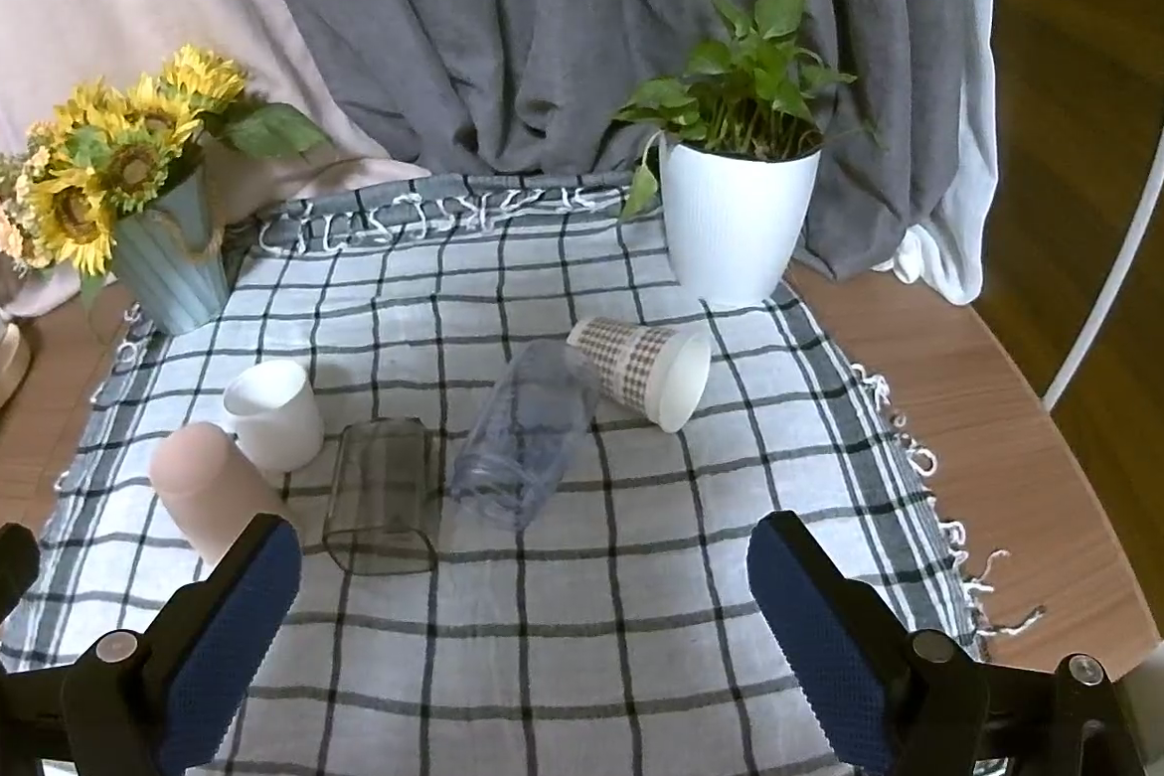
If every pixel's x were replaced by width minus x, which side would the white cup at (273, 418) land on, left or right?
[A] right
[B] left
A

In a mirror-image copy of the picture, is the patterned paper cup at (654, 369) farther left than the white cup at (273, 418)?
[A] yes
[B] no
A

